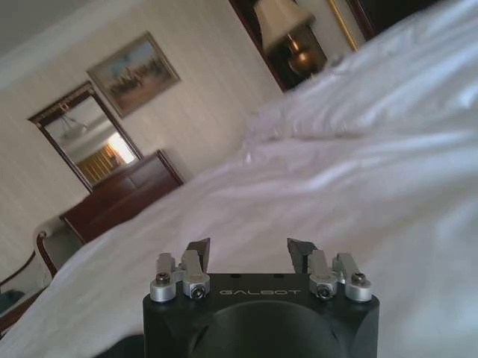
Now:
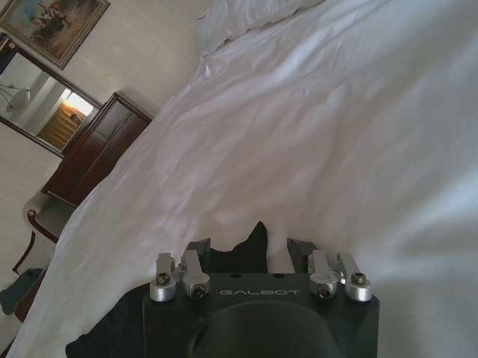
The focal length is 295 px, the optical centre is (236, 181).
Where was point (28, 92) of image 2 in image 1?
[84, 127]
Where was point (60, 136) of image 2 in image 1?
[95, 172]
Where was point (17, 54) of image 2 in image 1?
[91, 97]
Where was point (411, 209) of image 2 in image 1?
[389, 325]
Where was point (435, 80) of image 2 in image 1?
[425, 233]
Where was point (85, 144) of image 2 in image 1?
[115, 186]
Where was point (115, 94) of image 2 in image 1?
[158, 151]
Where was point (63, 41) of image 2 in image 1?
[132, 97]
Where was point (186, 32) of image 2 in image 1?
[236, 117]
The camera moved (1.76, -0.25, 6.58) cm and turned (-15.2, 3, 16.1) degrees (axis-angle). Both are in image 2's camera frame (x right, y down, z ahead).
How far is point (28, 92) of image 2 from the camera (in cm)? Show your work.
Same point in image 1: (84, 127)
Lens distortion: small
With the camera's turn undone = (84, 127) rotated by (15.2, -3, -16.1) degrees = (31, 91)
Disparity in x = 31 - 28 = 3 px, too small to triangulate
Estimated depth ≈ 274.6 cm
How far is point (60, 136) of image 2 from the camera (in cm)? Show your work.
Same point in image 1: (95, 172)
Lens distortion: small
With the camera's turn undone = (95, 172) rotated by (15.2, -3, -16.1) degrees = (64, 136)
Disparity in x = 64 - 60 = 4 px, too small to triangulate
Estimated depth ≈ 294.5 cm
